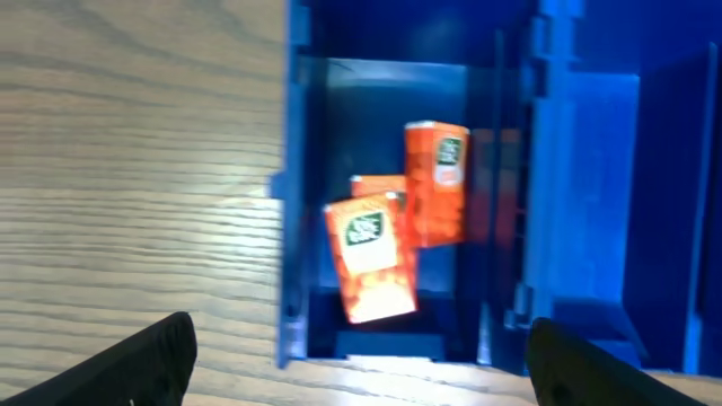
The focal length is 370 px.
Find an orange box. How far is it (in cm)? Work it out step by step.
Position in the image: (369, 247)
Edges: (360, 198), (381, 317)
Apparent span = √((381 - 360)² + (317 - 198)²) = 121 px
Real span ≈ 6.2 cm
Distance = focal length · real span / apparent span = 370 · 6.2 / 121 = 19.0 cm
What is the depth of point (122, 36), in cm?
21.1
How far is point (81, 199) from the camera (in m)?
0.214
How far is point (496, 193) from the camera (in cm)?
16.0
